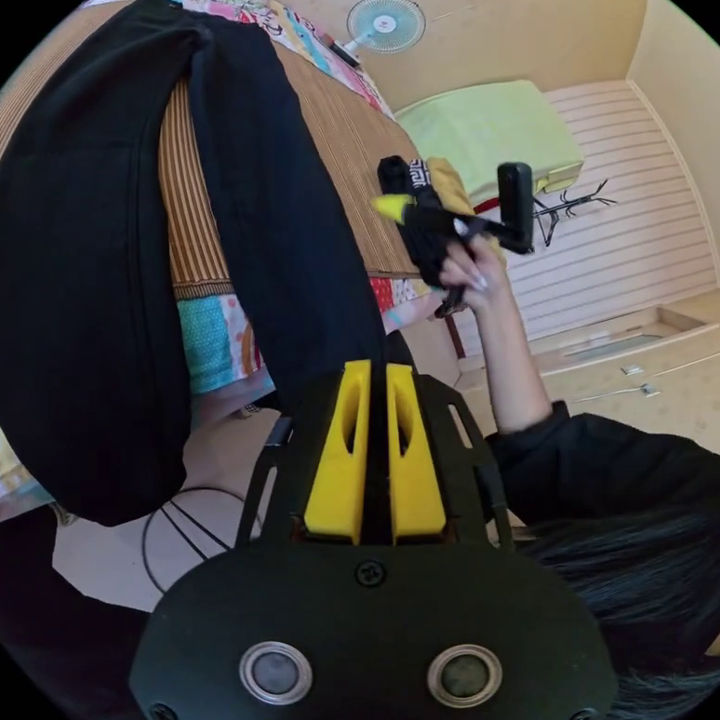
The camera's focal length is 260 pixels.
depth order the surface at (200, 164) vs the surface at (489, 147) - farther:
the surface at (489, 147)
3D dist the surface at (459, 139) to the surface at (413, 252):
222.7 centimeters
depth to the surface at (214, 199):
27.2 centimeters
